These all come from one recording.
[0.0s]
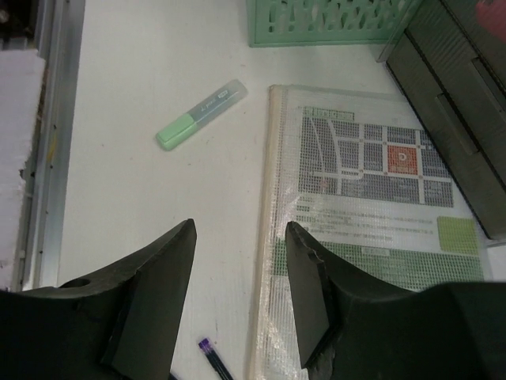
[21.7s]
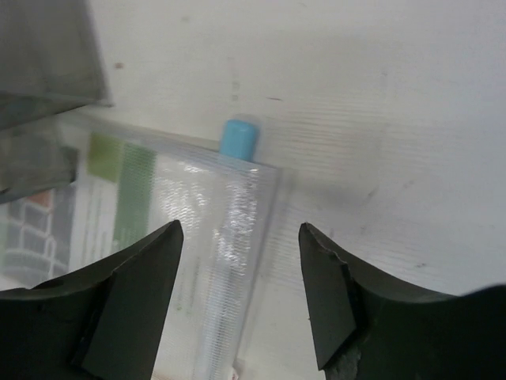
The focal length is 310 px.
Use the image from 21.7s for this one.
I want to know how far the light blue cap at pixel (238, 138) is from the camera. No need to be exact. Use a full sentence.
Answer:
The light blue cap at pixel (238, 138) lies at roughly 222 millimetres from the camera.
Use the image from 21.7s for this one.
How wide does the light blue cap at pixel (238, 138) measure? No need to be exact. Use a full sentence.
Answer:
Side to side, the width of the light blue cap at pixel (238, 138) is about 26 millimetres.
